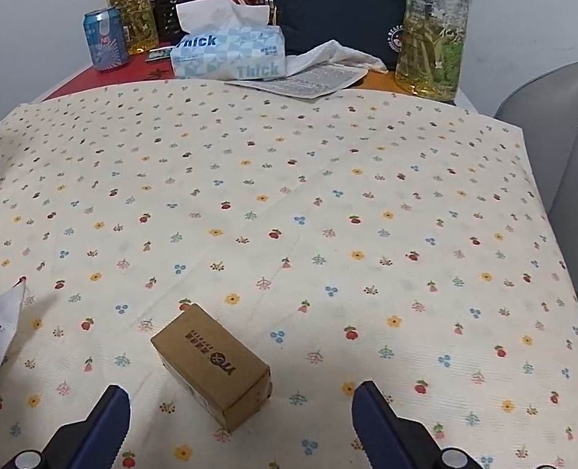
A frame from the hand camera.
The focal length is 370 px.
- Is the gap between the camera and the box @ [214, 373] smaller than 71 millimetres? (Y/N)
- N
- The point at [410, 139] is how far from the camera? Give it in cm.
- Somewhere near 33.3 centimetres.
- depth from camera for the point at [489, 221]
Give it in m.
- It's about 0.257 metres away.
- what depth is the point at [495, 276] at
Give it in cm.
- Depth: 21.6 centimetres.
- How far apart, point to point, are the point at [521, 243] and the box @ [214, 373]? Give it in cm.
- approx 24.3 centimetres
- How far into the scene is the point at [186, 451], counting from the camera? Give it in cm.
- About 13.3 centimetres.
